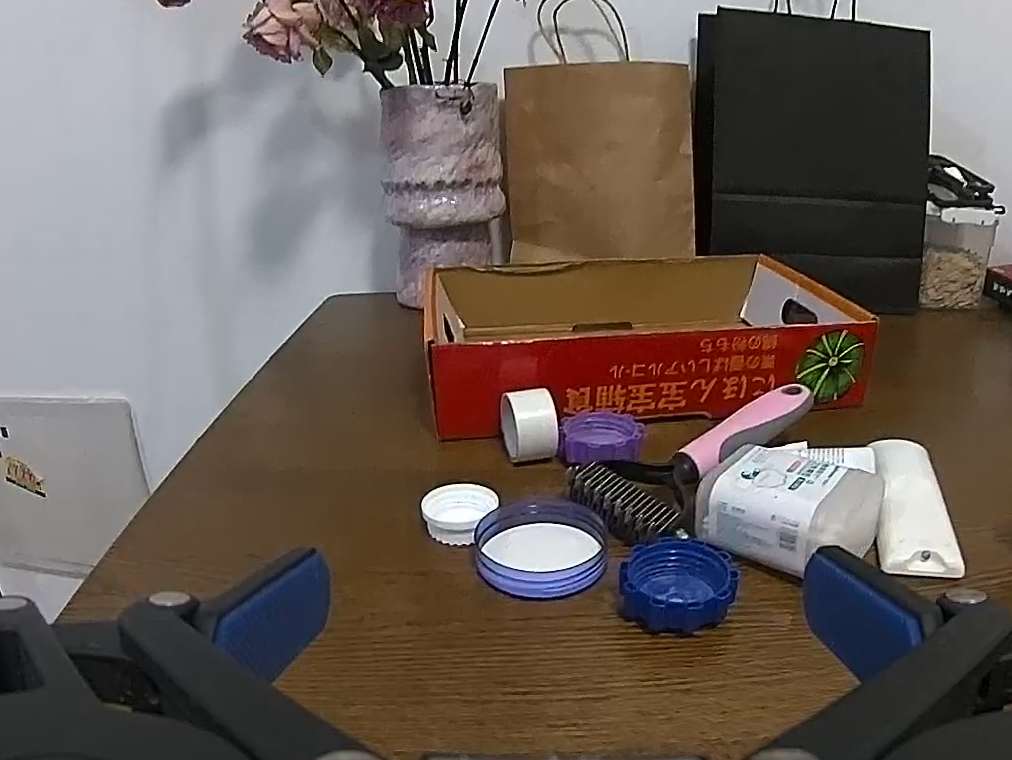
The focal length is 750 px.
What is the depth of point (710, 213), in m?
0.769
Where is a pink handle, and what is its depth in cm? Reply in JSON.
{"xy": [759, 421], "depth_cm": 43.7}
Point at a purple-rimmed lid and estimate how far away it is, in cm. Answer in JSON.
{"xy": [592, 435], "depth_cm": 46.1}
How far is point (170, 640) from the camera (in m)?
0.079
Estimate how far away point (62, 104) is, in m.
0.792
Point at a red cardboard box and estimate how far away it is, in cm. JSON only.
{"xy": [642, 337], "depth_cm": 49.1}
